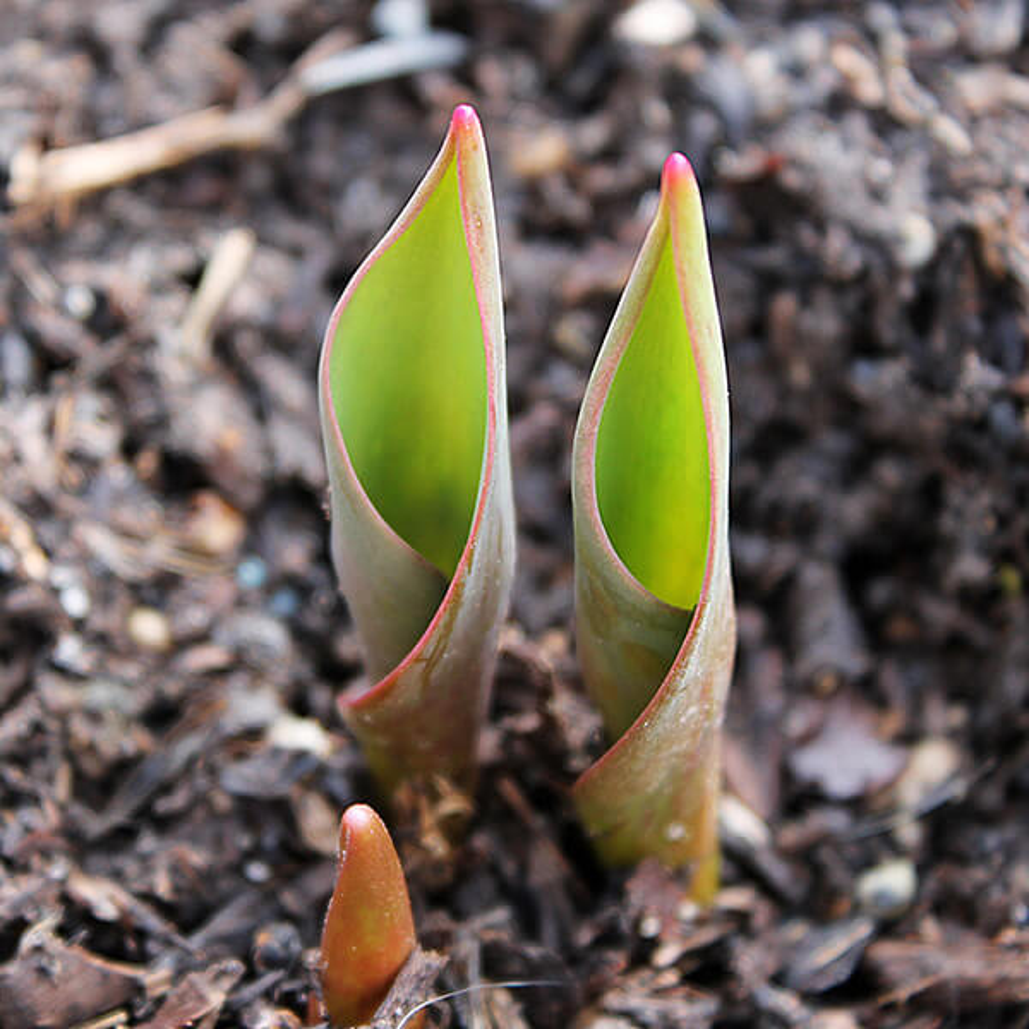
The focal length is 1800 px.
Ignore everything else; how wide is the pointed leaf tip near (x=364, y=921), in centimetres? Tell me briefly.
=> roughly 0.9 cm
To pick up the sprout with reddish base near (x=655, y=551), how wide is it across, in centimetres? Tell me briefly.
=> Maybe 1.5 cm.
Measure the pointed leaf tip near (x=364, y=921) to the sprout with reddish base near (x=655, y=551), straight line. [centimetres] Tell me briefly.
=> Somewhere around 4.7 cm.
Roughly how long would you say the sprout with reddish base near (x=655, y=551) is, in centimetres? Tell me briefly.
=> Looks like 7.0 cm.
